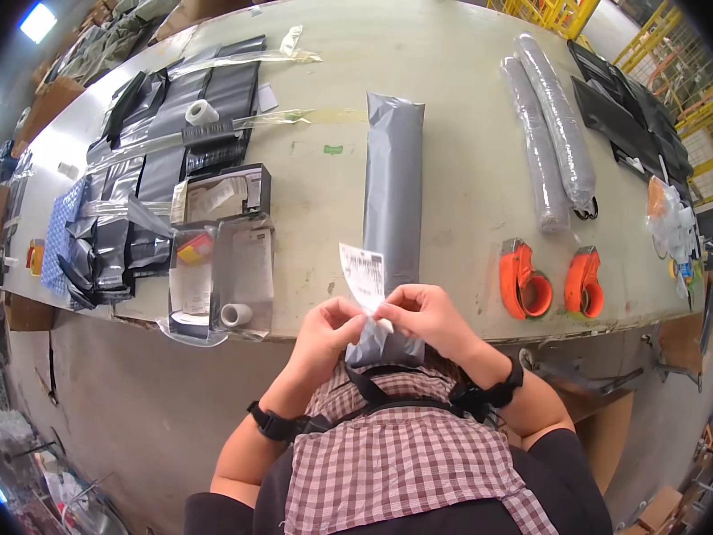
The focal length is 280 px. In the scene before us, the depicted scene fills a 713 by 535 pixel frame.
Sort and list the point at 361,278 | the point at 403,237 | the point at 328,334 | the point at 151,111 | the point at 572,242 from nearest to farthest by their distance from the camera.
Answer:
the point at 328,334 < the point at 361,278 < the point at 403,237 < the point at 572,242 < the point at 151,111

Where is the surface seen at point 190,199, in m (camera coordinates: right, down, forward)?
(-0.371, -0.155, 0.522)

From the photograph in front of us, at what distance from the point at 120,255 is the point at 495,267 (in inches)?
35.05

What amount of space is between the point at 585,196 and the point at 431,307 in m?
0.428

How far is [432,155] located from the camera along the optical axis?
1.773ft

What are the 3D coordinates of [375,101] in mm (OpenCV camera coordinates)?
(39, -342, 491)

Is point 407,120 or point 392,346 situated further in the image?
point 407,120

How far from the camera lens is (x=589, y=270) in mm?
442

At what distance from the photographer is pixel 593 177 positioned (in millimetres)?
390

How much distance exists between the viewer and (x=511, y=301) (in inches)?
17.99

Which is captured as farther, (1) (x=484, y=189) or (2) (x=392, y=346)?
(1) (x=484, y=189)

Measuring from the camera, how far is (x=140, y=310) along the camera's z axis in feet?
1.754

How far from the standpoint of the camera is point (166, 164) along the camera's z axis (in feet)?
1.766

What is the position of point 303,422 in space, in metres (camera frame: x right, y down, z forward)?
(-0.069, 0.199, 0.309)

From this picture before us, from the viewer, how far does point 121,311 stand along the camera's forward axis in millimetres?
530

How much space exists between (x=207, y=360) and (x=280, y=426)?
135.0cm

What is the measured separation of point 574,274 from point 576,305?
6.8cm

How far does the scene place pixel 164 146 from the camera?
1.773ft

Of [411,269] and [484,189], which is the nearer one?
[411,269]

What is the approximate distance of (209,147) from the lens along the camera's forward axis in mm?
542

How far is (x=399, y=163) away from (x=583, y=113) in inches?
28.66

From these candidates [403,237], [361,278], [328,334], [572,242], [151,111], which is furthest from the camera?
[151,111]

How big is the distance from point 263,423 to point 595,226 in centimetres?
84.9
